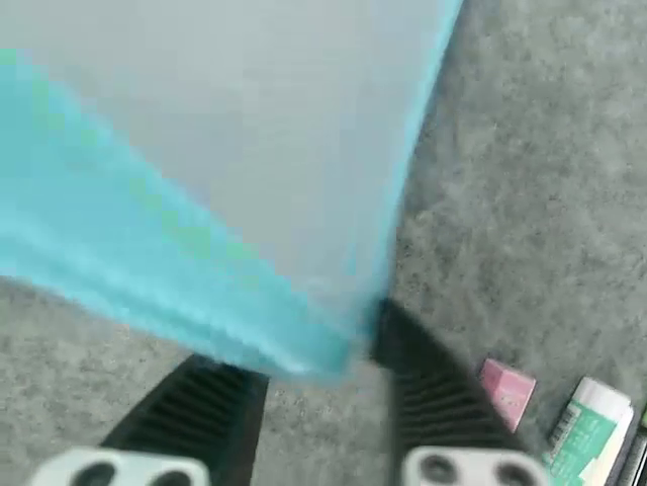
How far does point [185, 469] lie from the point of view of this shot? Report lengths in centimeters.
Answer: Looking through the camera, point [185, 469] is about 6.7cm away.
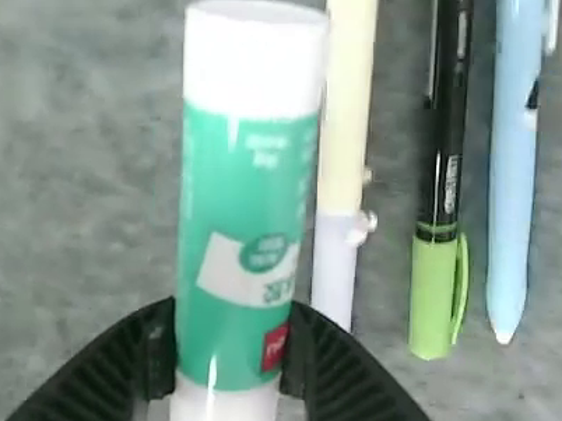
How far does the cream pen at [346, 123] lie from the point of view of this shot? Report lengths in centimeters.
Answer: Looking through the camera, the cream pen at [346, 123] is about 16.4cm away.
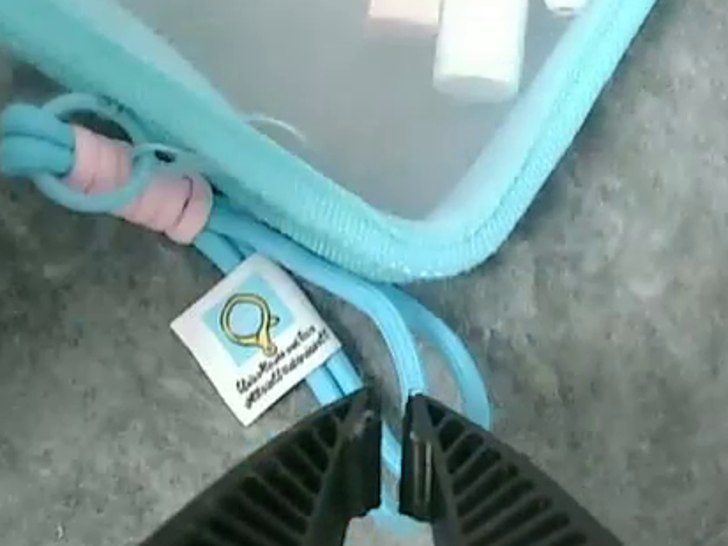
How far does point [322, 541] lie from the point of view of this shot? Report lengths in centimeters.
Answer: Looking through the camera, point [322, 541] is about 10.5cm away.
